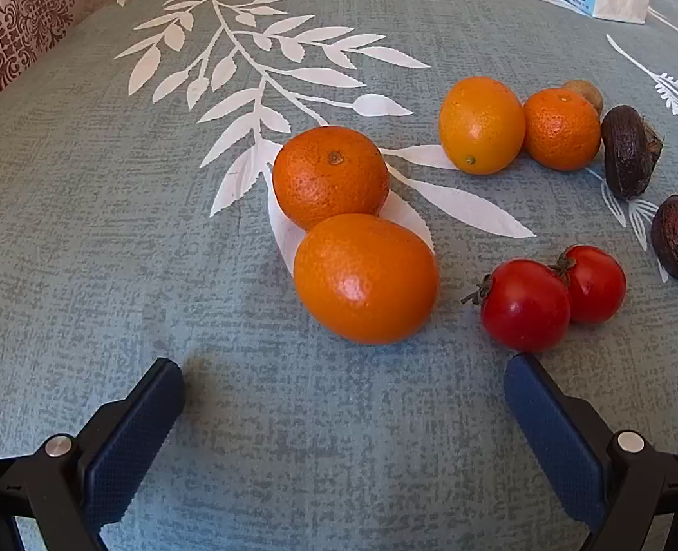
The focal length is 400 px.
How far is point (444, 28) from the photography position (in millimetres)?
223

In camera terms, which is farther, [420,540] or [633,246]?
[633,246]

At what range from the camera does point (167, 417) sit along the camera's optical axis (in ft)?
0.317

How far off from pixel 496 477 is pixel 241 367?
0.265ft

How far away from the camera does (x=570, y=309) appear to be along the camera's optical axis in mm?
108

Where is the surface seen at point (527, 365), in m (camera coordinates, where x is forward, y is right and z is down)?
(0.096, 0.050, 0.025)

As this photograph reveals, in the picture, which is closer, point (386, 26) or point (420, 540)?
point (420, 540)

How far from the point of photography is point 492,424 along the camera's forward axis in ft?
0.335

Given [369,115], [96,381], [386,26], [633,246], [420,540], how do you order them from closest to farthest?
[420,540] < [96,381] < [633,246] < [369,115] < [386,26]

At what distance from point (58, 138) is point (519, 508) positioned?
265 millimetres

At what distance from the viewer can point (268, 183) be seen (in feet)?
0.507

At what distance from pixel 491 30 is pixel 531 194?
158mm

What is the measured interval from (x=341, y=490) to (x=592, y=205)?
147 mm

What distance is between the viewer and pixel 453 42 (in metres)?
0.214

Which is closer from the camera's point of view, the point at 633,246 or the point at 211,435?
the point at 211,435

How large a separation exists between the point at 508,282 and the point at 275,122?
0.129m

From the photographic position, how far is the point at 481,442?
10.0cm

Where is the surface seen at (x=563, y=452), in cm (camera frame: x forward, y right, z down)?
(7.1, 4.9, 4.0)

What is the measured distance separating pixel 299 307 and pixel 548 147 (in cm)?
11.9

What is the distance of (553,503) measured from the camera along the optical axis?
87 mm

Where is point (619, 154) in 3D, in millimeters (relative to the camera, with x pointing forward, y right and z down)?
(129, 117, -48)

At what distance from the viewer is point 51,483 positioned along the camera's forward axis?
52mm

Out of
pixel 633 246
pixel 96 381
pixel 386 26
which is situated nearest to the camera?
pixel 96 381
